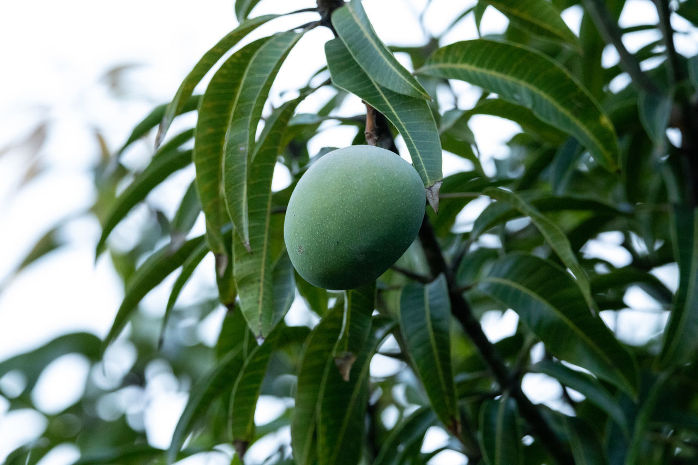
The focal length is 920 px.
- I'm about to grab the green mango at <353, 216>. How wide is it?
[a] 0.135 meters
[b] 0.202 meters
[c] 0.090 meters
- c
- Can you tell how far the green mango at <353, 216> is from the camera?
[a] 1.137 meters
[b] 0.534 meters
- b
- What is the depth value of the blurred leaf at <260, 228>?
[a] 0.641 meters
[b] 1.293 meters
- a
